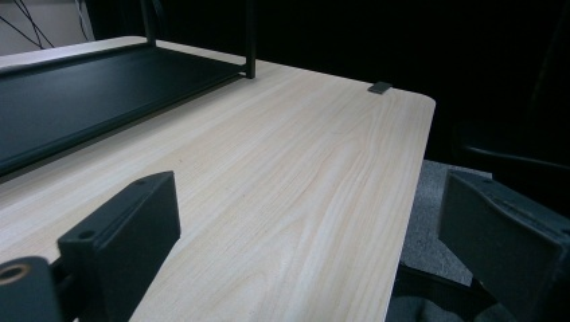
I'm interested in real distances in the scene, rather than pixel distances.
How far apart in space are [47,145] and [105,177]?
0.06 m

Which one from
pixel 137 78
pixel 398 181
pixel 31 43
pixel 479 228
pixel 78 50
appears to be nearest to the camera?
pixel 479 228

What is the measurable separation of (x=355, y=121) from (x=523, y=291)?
240mm

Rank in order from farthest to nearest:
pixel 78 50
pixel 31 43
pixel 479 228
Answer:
pixel 31 43 > pixel 78 50 > pixel 479 228

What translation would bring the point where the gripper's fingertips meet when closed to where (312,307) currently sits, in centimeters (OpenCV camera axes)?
(0.2, 5.5, 0.9)

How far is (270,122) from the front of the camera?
0.902 ft

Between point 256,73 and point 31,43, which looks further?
point 31,43

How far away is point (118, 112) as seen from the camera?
0.26m

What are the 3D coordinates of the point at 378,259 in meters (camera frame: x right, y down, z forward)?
(0.047, 0.050, 0.147)

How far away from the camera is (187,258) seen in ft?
0.46

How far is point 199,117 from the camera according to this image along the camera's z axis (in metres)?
0.28

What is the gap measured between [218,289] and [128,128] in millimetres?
180

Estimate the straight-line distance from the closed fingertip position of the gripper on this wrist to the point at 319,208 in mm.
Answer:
68

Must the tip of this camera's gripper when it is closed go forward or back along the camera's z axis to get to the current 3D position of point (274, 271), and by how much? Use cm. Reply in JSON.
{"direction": "forward", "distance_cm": 2.3}

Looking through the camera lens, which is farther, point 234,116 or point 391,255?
point 234,116

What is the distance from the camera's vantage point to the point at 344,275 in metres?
0.14

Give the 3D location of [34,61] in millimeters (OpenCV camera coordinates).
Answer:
(-341, -137, 393)

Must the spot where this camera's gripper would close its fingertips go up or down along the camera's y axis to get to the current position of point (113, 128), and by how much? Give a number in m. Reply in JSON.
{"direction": "up", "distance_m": 0.035}

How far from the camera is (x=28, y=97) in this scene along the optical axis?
279 mm

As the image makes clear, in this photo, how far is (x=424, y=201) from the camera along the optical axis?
1.11 m

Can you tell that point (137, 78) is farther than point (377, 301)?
Yes

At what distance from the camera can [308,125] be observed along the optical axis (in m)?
0.28

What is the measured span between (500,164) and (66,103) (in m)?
0.40

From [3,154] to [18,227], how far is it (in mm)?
84

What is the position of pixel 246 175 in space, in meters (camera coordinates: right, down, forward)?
(-0.026, 0.009, 0.201)

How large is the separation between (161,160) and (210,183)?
1.84 inches

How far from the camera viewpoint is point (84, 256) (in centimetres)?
5.6
